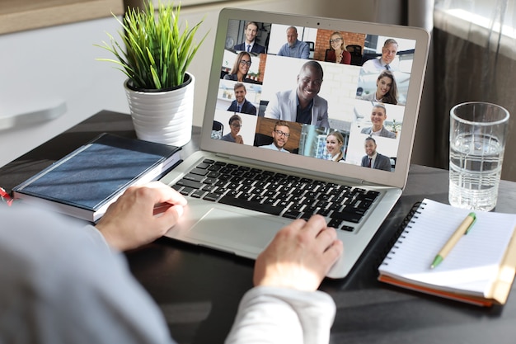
Width across the laptop, please. -> ~0.32 m.
What is the direct line distance between the keyboard key at 250,205 and the closed notebook at 96,175? -> ~0.23 m.
how big is the laptop keyboard lengthwise -> ~0.26 m.
What length does the closed notebook at 96,175 have? -> ~0.24 m.
